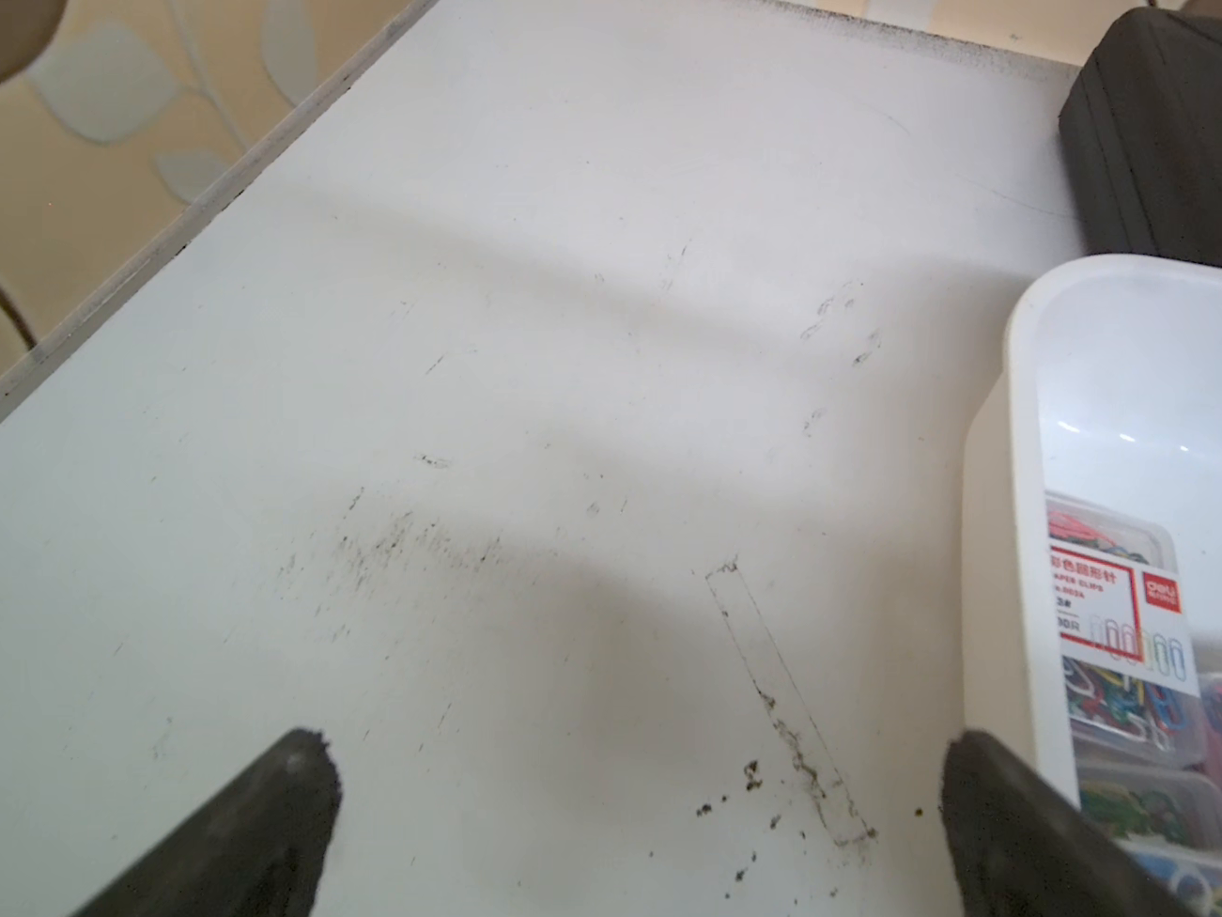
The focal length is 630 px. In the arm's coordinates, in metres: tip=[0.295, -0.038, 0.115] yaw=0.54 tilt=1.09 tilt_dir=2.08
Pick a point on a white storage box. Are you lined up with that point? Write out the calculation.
White storage box: pixel (1198, 397)
Spot straight below the gripper: (615, 823)
Gap right in the picture ≈ 0.205 m
Gap up in the picture ≈ 0.121 m
Picture right, in the arm's axes = (cos(yaw), sin(yaw)) = (cos(0.54), sin(0.54)) = (0.858, 0.514)
Picture up, in the arm's axes = (-sin(yaw), cos(yaw)) = (-0.514, 0.858)
Move = gap right · picture right + gap up · picture up = 0.205 · (0.858, 0.514) + 0.121 · (-0.514, 0.858) = (0.114, 0.209) m
Target = tip + move = (0.295, -0.038) + (0.114, 0.209) = (0.409, 0.171) m
Distance to move = √(0.114² + 0.209²) = 0.238 m
Lined up (within 0.02 m)? 0.238 ≥ 0.02, so no
